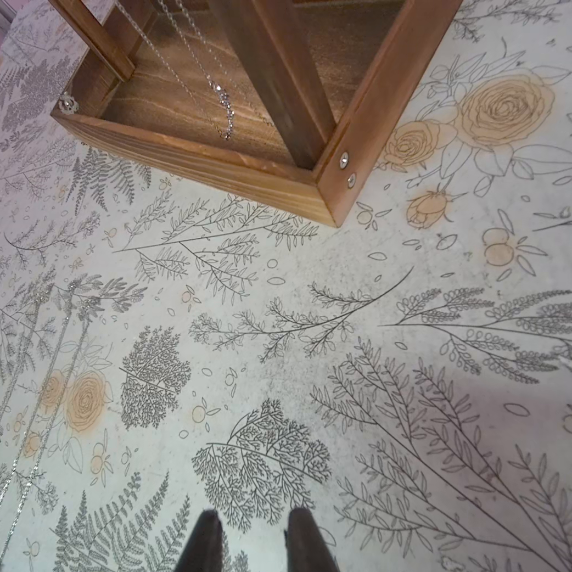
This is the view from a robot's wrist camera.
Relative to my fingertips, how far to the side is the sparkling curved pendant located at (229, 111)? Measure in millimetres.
18 mm to the left.
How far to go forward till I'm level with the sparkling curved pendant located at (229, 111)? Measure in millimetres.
251 mm.
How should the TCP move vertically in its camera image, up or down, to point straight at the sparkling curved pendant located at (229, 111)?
Up.
